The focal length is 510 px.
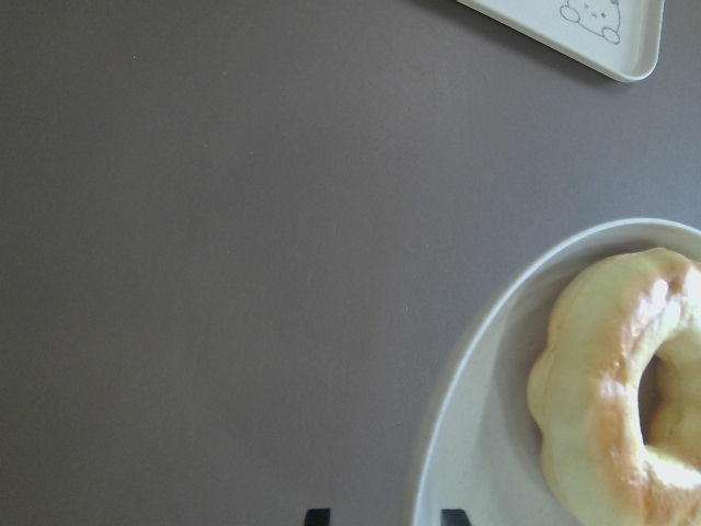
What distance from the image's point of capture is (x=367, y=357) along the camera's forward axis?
0.306m

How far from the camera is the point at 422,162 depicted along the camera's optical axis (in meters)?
0.333

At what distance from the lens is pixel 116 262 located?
0.875 ft

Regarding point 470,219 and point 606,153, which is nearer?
point 470,219

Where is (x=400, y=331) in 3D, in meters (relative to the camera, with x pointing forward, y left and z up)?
(0.315, -0.030, -0.040)

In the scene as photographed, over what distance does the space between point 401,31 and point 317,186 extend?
4.94 inches

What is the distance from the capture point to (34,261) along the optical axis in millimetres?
254

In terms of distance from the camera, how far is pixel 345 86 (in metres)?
0.322

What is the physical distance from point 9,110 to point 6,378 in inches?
5.29

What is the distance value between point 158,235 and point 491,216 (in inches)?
8.36

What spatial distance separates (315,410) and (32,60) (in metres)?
0.241

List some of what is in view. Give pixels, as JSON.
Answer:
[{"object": "donut", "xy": [602, 406]}, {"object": "plate", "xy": [482, 438]}]

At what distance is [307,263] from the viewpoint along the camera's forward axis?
0.300 m

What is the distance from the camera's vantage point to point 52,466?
0.810 feet

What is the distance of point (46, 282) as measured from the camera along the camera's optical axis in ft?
0.837

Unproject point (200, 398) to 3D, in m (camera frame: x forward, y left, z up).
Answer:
(0.273, 0.080, -0.071)

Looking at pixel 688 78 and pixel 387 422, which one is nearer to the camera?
pixel 387 422

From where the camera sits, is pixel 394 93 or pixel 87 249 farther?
pixel 394 93
